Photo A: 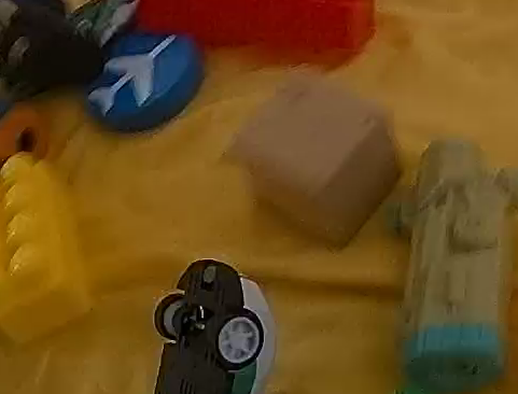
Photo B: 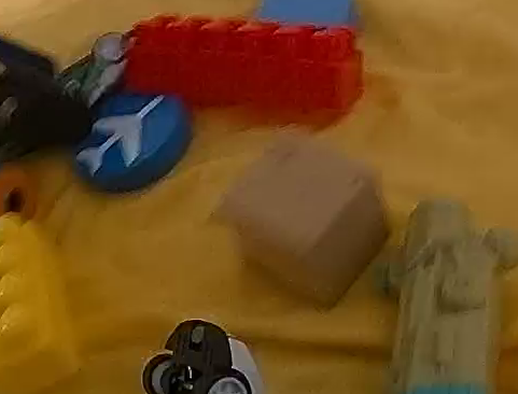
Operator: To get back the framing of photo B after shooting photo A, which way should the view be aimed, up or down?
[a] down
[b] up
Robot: [b] up
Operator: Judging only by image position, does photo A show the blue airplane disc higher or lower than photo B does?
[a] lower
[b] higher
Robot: [b] higher
